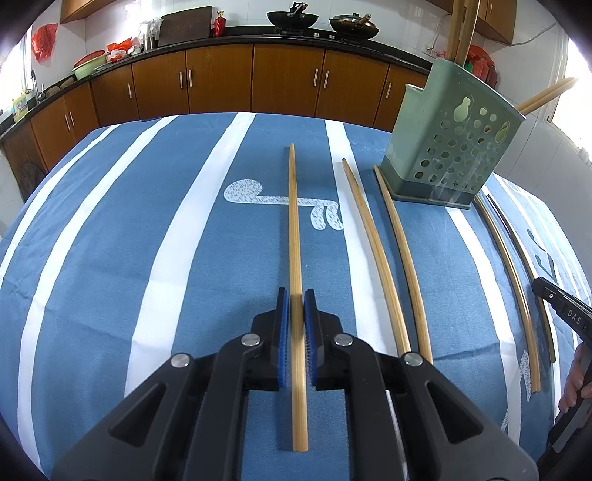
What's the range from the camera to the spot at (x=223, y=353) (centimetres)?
Somewhere near 6.6 centimetres.

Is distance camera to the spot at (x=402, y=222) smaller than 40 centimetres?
Yes

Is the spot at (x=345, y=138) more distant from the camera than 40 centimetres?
No

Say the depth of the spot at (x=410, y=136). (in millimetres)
About 167 millimetres.

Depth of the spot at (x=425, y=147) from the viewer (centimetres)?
15.8 centimetres, roughly.

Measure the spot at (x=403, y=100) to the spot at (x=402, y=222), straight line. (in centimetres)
Estimated: 11.6 centimetres.

